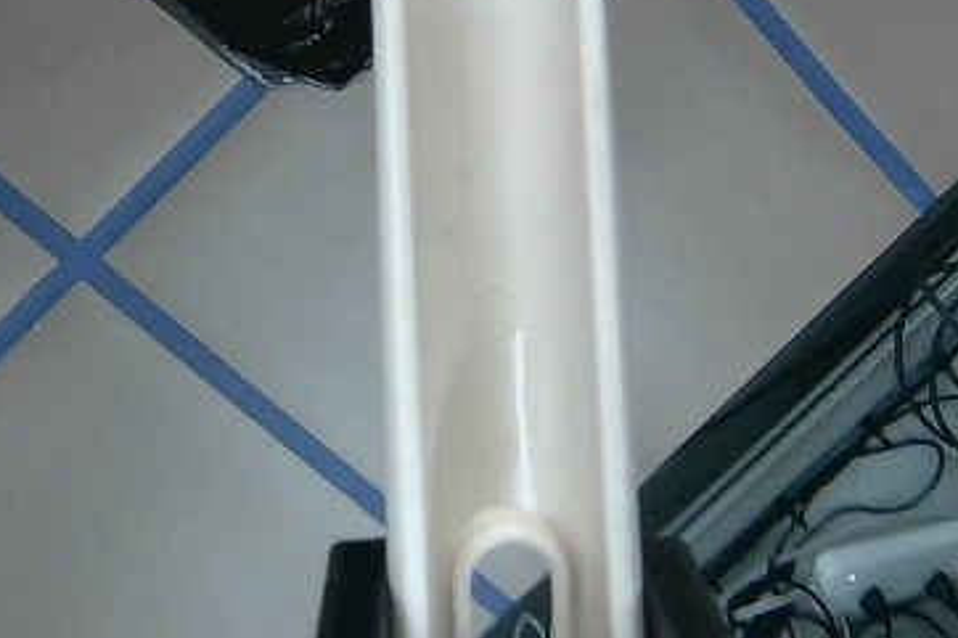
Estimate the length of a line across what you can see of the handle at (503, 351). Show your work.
Actual span ≈ 2.8 cm
Endpoints: (388, 355), (618, 349)
Span in the image = √((618 - 388)² + (355 - 349)²) = 230 px
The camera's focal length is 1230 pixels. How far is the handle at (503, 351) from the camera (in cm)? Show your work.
Distance from the camera = focal length · actual span / span in the image = 1230 · 2.8 / 230 = 15.0 cm
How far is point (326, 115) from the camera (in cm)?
46.2
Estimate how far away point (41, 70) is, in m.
0.434
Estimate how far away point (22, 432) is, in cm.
49.1
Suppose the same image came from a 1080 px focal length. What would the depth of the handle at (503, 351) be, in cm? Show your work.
Distance from the camera = focal length · actual span / span in the image = 1080 · 2.8 / 230 = 13.1 cm
